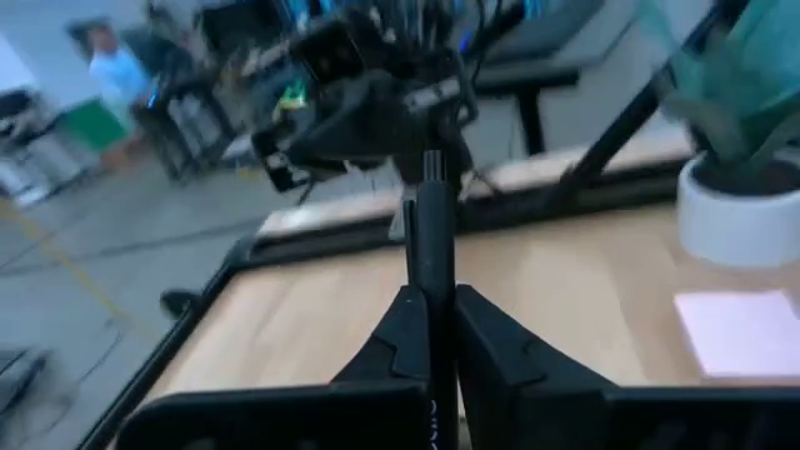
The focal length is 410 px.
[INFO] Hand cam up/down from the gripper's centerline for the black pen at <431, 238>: Up.
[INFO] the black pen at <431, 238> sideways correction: Left by 0.3cm.
